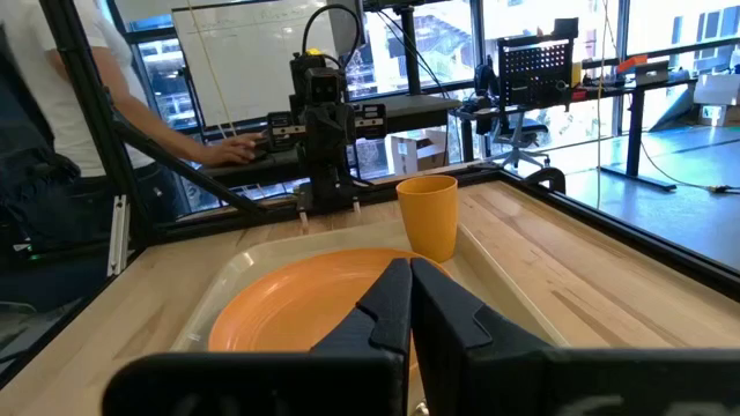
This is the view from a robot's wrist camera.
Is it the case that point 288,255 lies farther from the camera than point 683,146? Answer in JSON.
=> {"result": false}
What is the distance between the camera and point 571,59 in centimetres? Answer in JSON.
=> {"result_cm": 239.1}
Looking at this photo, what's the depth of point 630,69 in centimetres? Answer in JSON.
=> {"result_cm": 266.2}
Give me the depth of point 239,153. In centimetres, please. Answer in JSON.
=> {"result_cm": 106.3}
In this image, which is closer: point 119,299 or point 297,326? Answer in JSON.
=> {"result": "point 297,326"}
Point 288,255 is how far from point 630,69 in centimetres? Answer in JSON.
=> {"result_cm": 304.8}
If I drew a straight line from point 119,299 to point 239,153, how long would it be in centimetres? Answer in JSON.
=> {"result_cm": 60.0}
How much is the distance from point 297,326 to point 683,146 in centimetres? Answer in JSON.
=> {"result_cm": 444.2}
